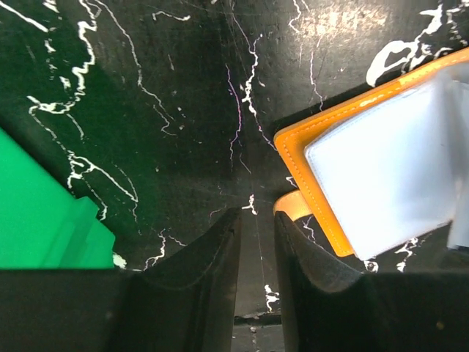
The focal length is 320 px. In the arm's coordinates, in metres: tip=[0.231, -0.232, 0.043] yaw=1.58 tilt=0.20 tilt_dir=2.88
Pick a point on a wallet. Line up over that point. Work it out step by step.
Wallet: at (446, 148)
Going straight down, the gripper lands at: (254, 183)
Gap right in the image ≈ 0.091 m
Gap up in the image ≈ 0.026 m
Image right, in the arm's axes = (cos(yaw), sin(yaw)) = (cos(1.58), sin(1.58)) = (-0.009, 1.000)
Image up, in the arm's axes = (-sin(yaw), cos(yaw)) = (-1.000, -0.009)
Move = gap right * image right + gap up * image up = 0.091 * (-0.009, 1.000) + 0.026 * (-1.000, -0.009) = (-0.027, 0.091) m
New position = tip + move = (0.231, -0.232) + (-0.027, 0.091) = (0.204, -0.141) m
Distance to move = sqrt((-0.027)^2 + 0.091^2) = 0.095 m
Lined up before moving (within 0.02 m)? 0.095 >= 0.02, so no
